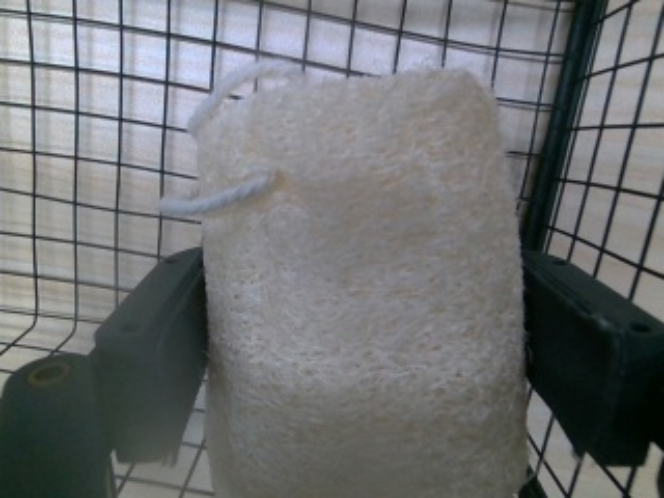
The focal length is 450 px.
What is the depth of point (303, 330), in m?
0.07
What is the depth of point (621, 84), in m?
0.12
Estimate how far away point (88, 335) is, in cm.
14.8
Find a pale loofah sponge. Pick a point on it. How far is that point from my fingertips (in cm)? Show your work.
Where the fingertips would meet: at (354, 275), depth ≈ 11.2 cm
Pale loofah sponge: at (364, 262), depth ≈ 7.1 cm
Forward = object depth − fingertip depth = 7.1 − 11.2 = -4.1 cm
Right of the fingertips ≈ -0.2 cm
Down from the fingertips ≈ -0.4 cm
Total distance = √(forward² + right² + down²) = √((-4.1)² + (-0.2)² + (-0.4)²) = 4.1 cm
